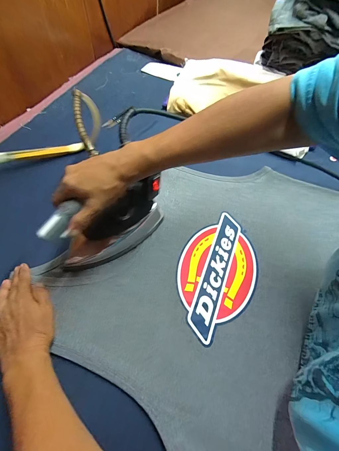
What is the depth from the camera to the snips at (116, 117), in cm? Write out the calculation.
Edges: (101, 127), (133, 108)
Actual size across the line of sight ≈ 9.5 cm
Size in the image = √((133 - 101)² + (127 - 108)²) = 37 px
Focal length ≈ 220 px
Depth = focal length · actual size / size in the image = 220 · 9.5 / 37 = 56.5 cm
